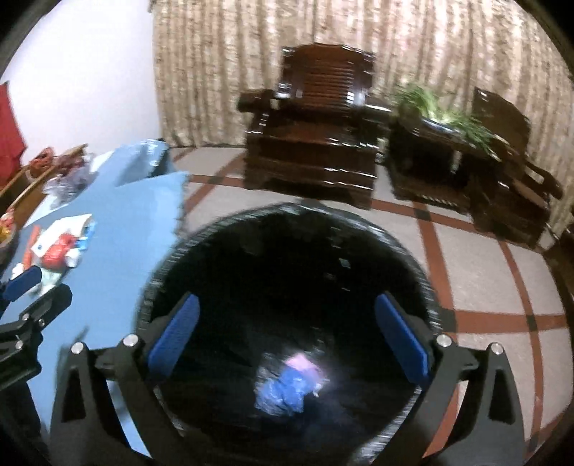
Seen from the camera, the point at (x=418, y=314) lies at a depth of 8.2 in.
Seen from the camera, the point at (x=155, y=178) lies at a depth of 18.0 in.
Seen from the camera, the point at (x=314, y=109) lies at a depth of 55.7 in.
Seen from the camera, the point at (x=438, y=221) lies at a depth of 44.5 in.
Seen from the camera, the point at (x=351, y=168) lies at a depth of 43.6 in.
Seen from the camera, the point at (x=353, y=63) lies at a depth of 46.9 in.
